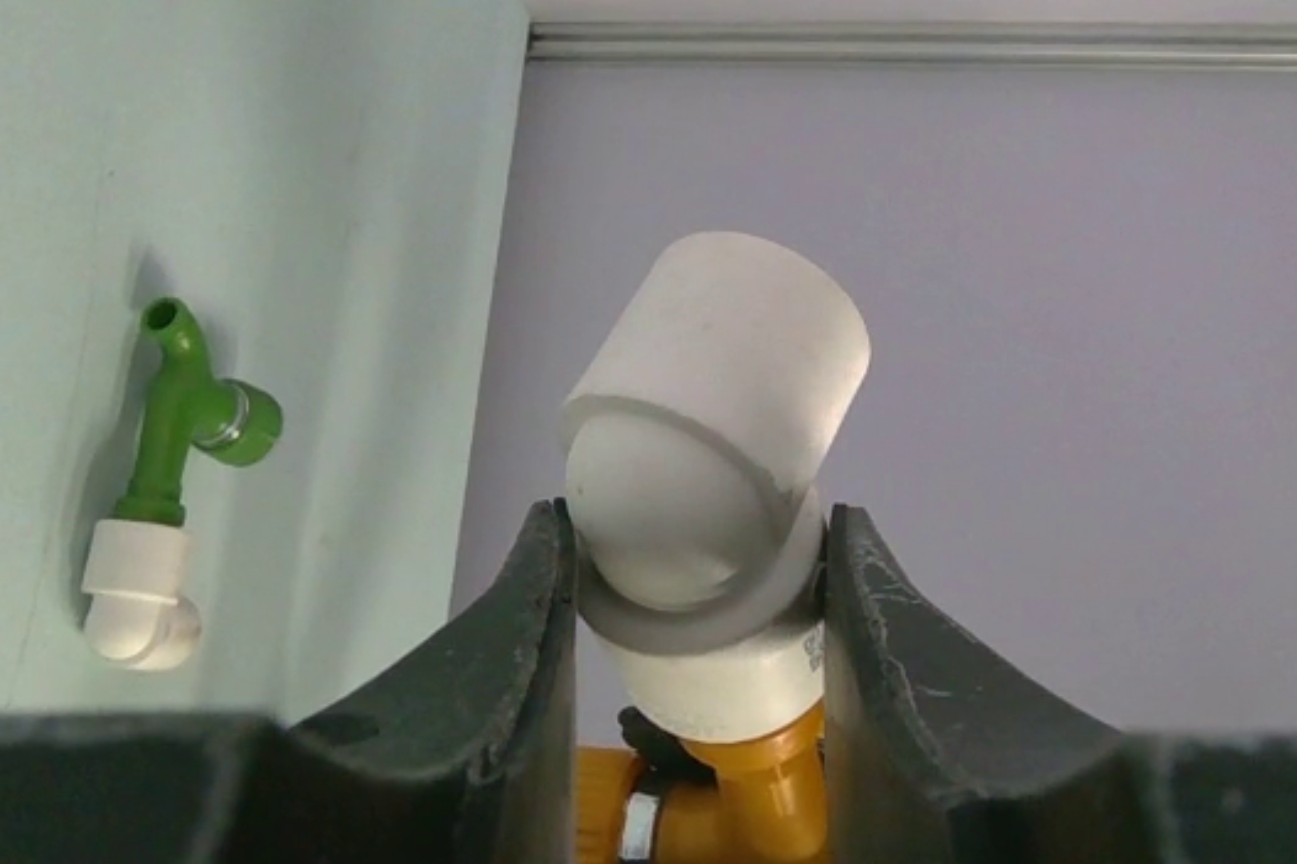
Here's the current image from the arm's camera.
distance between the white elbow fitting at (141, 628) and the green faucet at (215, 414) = 9.7 cm
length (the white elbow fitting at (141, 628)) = 5.8 cm
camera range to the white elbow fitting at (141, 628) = 42.1 cm
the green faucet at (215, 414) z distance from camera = 46.6 cm
